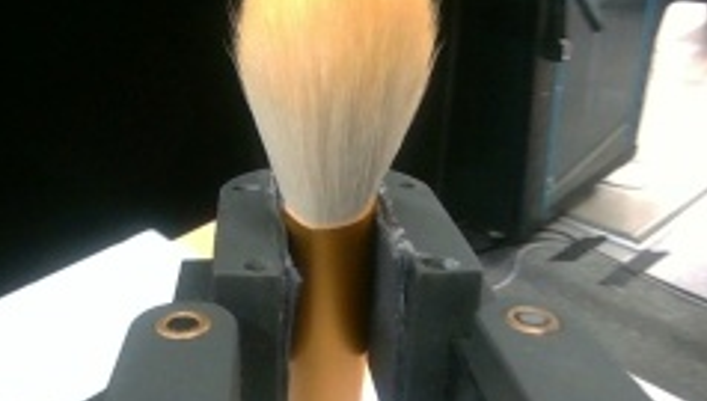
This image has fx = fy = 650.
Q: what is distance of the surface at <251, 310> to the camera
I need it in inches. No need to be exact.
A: About 3 in from the camera.
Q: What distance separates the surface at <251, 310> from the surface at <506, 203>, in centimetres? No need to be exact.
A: Around 153 cm.
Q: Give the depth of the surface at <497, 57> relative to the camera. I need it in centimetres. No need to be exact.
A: It's roughly 140 cm from the lens.
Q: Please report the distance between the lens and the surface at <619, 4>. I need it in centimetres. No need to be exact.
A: 179 cm or so.
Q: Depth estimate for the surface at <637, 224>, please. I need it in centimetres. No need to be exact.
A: It's 180 cm away.
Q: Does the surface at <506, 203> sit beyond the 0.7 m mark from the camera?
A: Yes.
